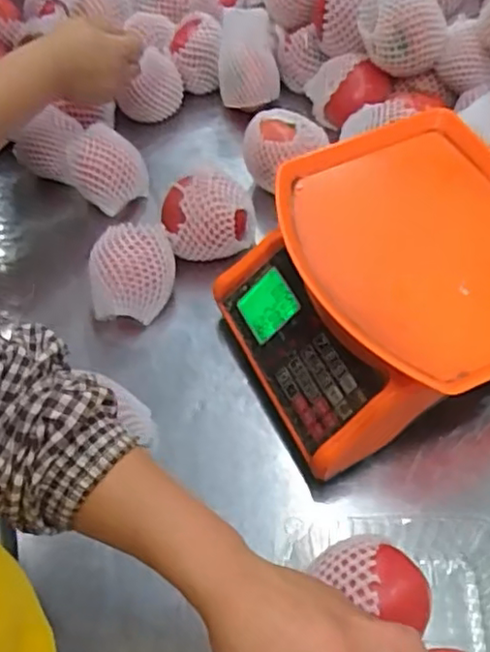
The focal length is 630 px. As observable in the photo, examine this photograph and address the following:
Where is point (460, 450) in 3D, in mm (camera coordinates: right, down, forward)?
(196, 117, 554)

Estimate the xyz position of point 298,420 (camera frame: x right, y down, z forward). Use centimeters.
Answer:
(4.9, 8.9, 55.2)

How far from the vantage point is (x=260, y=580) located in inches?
13.43

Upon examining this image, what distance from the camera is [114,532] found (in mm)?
353

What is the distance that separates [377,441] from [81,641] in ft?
0.96

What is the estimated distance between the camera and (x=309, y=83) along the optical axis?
86.6 centimetres

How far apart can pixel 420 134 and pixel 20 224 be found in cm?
46.3

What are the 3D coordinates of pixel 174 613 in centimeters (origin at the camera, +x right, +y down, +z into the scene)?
(-5.5, 23.4, 48.1)

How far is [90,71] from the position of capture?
741 millimetres

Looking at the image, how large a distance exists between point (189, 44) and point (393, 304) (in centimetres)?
54.1

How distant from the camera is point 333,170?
2.025 feet

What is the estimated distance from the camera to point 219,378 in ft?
2.05

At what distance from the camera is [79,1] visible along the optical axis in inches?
37.69

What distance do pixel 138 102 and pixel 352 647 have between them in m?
0.72

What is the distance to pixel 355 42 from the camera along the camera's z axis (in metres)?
0.81

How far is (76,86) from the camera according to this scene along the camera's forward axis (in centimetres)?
75.0
